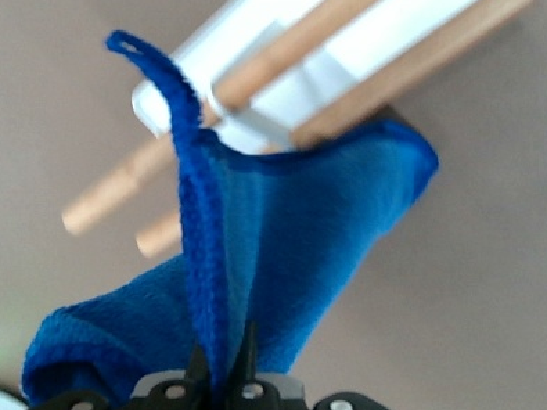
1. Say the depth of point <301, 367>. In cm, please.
It's roughly 48.7 centimeters from the lens.
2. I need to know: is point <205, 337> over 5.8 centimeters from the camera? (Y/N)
Y
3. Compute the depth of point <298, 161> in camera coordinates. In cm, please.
About 24.0 centimeters.
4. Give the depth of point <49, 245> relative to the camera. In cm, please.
Somewhere near 47.6 centimeters.
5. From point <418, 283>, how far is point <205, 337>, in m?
roughly 0.308 meters
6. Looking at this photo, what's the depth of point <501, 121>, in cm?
Estimated at 34.1 centimeters.
